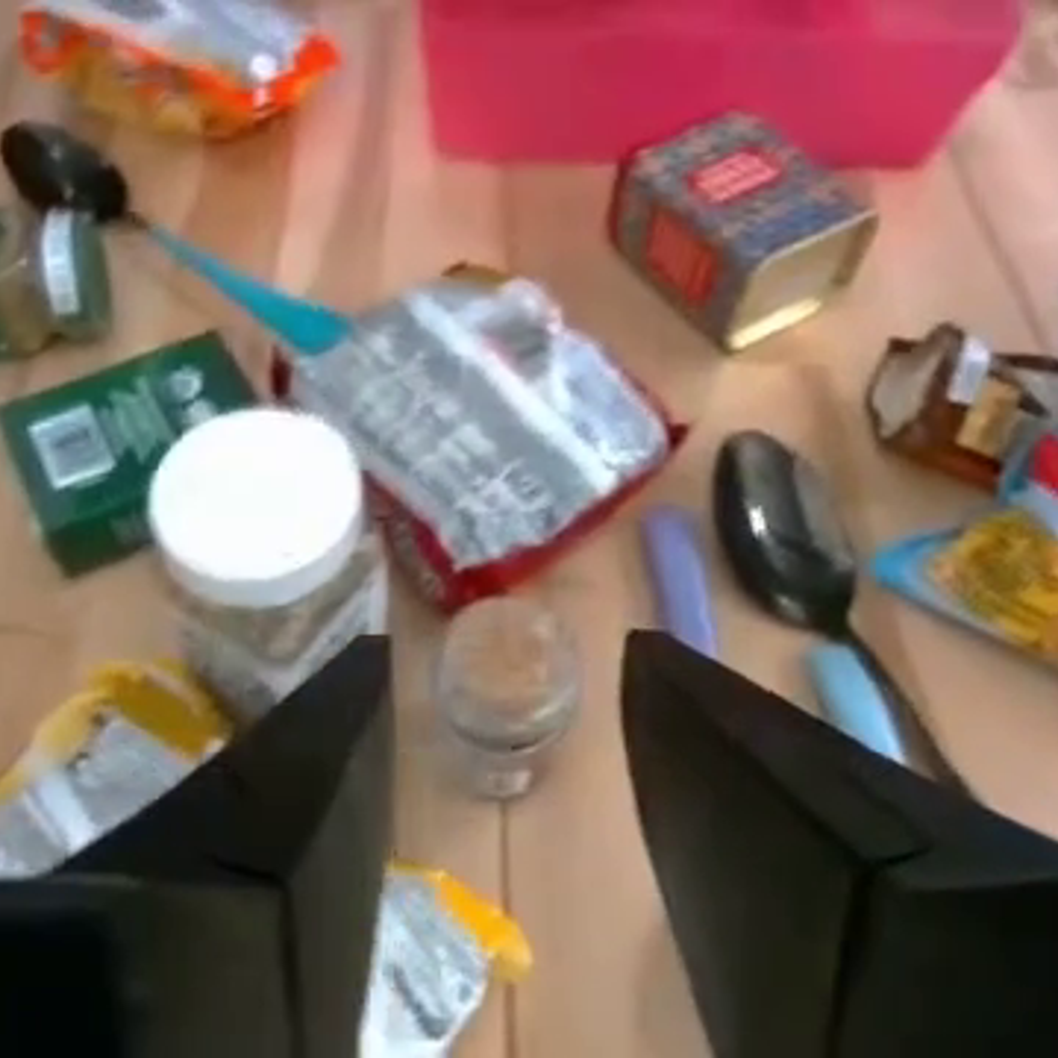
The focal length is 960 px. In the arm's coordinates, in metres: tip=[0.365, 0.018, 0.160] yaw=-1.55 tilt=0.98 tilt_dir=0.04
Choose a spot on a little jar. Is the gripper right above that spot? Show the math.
Little jar: pixel (504, 697)
Going straight down, the gripper lands at: (494, 970)
Offset right in the picture ~ 0.003 m
Offset up in the picture ~ 0.054 m
Picture right, in the arm's axes = (cos(yaw), sin(yaw)) = (cos(-1.55), sin(-1.55)) = (0.021, -1.000)
Picture up, in the arm's axes = (-sin(yaw), cos(yaw)) = (1.000, 0.021)
Move = offset right * picture right + offset up * picture up = 0.003 * (0.021, -1.000) + 0.054 * (1.000, 0.021) = (0.054, -0.002) m
Target = tip + move = (0.365, 0.018) + (0.054, -0.002) = (0.419, 0.016) m
Distance to move = sqrt(0.054**2 + (-0.002)**2) = 0.054 m
Lined up (within 0.02 m)? 0.054 >= 0.02, so no
